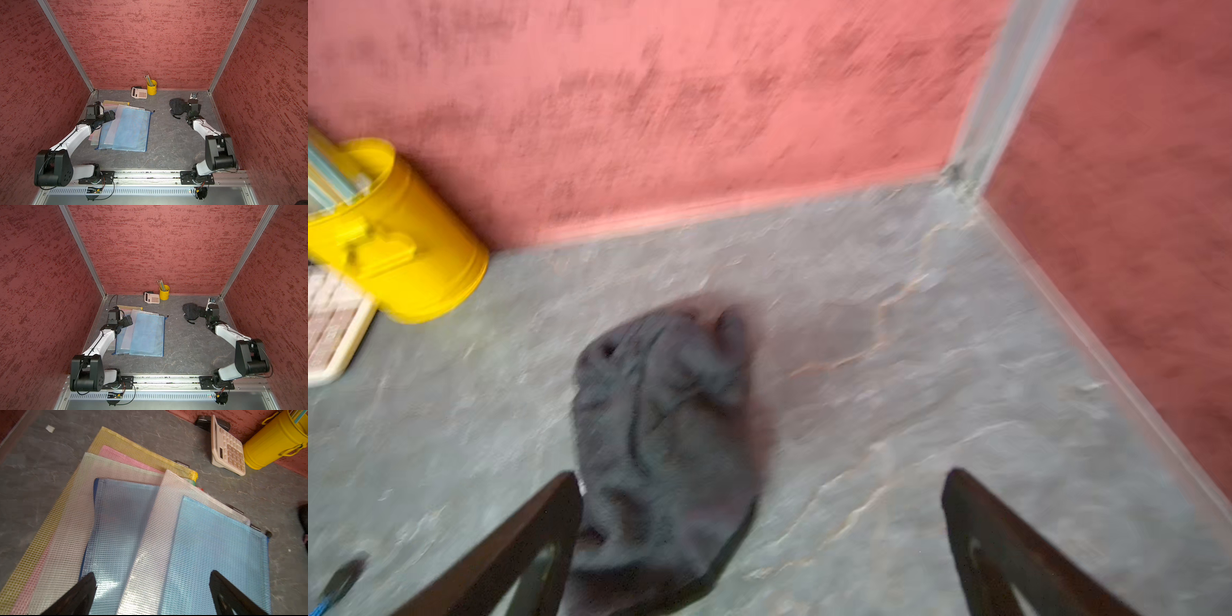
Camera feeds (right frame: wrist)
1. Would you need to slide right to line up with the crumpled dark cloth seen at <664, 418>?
nope
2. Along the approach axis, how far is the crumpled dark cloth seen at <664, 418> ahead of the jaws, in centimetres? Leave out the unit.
12
